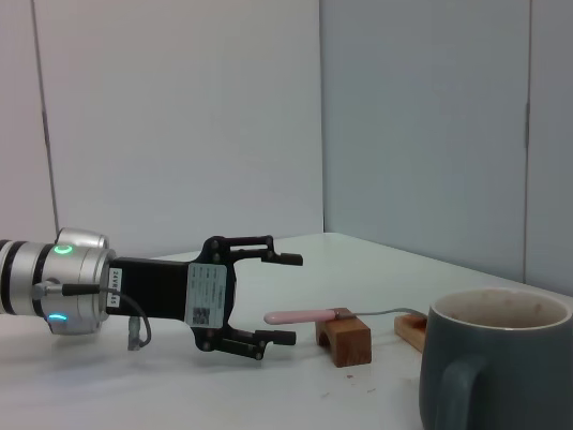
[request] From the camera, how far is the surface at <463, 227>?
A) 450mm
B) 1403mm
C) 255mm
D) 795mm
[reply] D
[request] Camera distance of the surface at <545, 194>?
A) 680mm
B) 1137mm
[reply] A
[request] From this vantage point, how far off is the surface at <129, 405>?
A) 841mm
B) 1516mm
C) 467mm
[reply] C
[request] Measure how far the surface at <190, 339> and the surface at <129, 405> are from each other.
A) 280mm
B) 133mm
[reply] B
